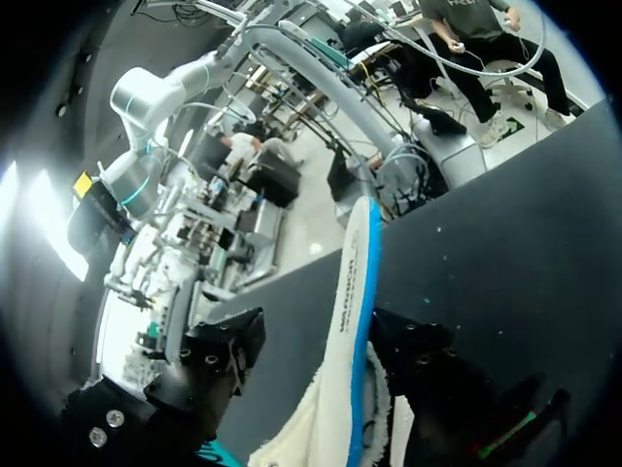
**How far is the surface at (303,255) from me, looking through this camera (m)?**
1.622

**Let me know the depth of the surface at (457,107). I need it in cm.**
102.5

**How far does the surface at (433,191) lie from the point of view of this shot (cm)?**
86.1

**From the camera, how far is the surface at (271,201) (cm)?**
218.2

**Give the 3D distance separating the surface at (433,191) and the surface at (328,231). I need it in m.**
0.843

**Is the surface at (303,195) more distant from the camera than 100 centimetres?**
yes

